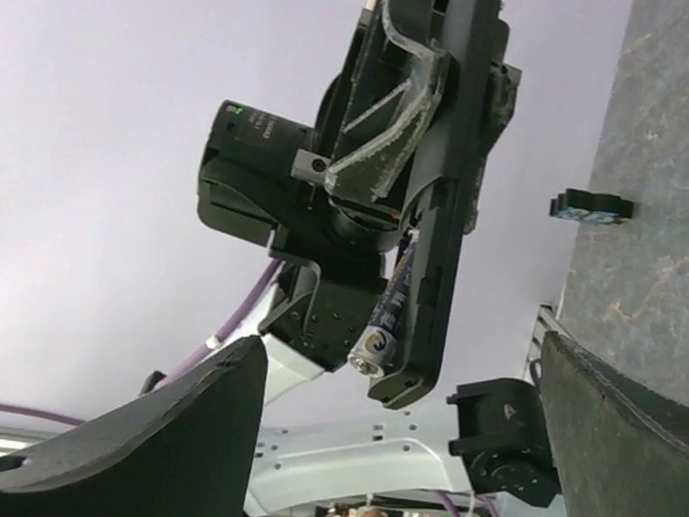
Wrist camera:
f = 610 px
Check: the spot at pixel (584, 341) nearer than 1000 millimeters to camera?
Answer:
Yes.
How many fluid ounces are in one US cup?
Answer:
8 fluid ounces
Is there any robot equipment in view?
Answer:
Yes, there is.
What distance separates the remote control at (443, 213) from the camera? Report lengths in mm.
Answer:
Roughly 157 millimeters.
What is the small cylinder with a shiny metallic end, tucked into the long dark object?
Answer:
It looks like a small cylindrical battery.
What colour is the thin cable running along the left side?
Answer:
Purple
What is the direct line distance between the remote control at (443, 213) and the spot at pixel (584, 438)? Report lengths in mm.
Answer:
Roughly 70 millimeters.
